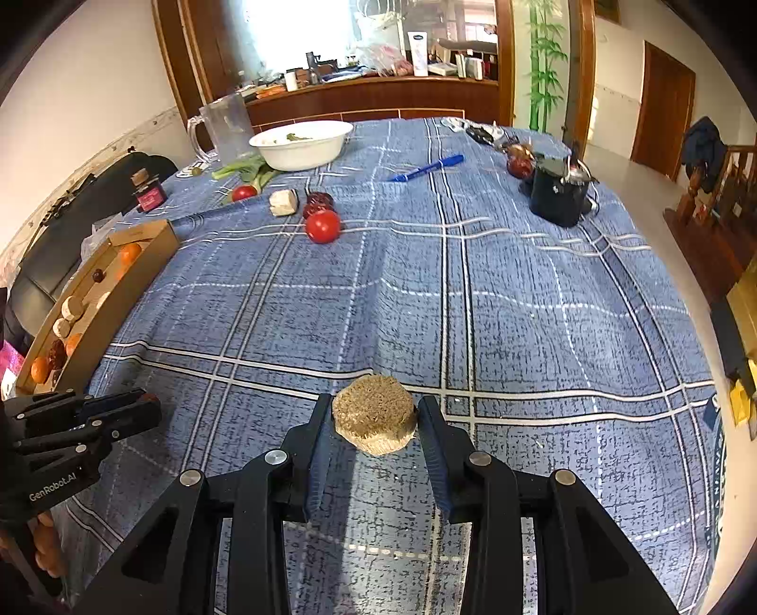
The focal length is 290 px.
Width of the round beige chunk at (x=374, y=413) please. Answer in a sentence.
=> From the image, the width of the round beige chunk at (x=374, y=413) is estimated at 3.1 cm.
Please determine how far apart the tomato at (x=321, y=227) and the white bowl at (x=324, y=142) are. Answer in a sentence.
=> From the tomato at (x=321, y=227) to the white bowl at (x=324, y=142) it is 18.0 cm.
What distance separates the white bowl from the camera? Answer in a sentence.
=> The white bowl lies at roughly 32.0 cm from the camera.
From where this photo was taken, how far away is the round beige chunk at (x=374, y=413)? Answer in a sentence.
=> The round beige chunk at (x=374, y=413) is at a depth of 10.6 cm.
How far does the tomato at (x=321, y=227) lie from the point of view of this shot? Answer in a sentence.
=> The distance between the lens and the tomato at (x=321, y=227) is 23.3 cm.
